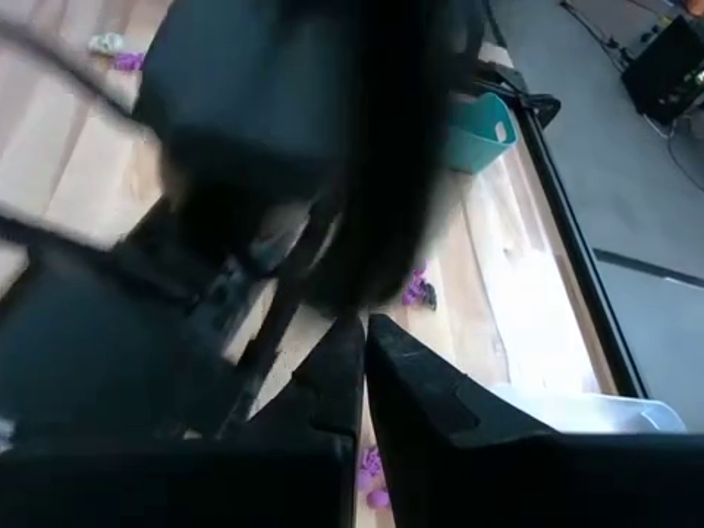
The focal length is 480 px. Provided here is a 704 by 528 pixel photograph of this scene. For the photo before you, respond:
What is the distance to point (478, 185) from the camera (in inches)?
23.12

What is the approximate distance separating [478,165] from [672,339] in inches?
74.06

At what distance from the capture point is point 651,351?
1.91m

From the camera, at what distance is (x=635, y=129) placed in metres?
3.07

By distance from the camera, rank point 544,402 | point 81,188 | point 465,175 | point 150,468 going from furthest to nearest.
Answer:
point 465,175 > point 544,402 > point 81,188 > point 150,468

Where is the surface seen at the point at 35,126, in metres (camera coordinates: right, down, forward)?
(-0.268, -0.116, 0.389)

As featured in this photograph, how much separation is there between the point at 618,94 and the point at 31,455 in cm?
390.7

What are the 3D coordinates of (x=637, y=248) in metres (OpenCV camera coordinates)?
(1.332, -0.072, 2.287)

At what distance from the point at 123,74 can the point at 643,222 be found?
260.9 centimetres

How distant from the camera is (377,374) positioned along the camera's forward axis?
0.09 metres

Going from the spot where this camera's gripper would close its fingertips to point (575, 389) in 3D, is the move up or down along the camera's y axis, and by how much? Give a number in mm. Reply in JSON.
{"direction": "down", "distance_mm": 101}

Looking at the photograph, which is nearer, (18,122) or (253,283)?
(253,283)

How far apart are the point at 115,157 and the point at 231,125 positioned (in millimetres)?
346

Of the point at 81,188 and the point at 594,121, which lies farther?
the point at 594,121

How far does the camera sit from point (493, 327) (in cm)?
46.4

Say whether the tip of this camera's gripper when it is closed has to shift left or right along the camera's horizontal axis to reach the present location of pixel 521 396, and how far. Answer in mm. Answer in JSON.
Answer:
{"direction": "right", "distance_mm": 139}

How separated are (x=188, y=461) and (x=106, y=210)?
0.39 metres

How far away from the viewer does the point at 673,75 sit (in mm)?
3085

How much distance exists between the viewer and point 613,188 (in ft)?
8.31

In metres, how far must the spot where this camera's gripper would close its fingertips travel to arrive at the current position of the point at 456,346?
0.34

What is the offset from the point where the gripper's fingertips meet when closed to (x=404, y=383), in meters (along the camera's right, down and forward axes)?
(0.003, 0.001, -0.034)

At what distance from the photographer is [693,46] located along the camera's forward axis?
3004mm

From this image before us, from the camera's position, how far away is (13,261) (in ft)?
1.06

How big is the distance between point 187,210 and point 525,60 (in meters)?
3.35

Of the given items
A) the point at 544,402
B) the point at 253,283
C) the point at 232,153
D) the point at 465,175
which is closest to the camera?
the point at 232,153

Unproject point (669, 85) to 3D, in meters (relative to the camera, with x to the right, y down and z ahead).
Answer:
(2.008, -1.128, 3.091)

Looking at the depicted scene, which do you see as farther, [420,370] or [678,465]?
[420,370]
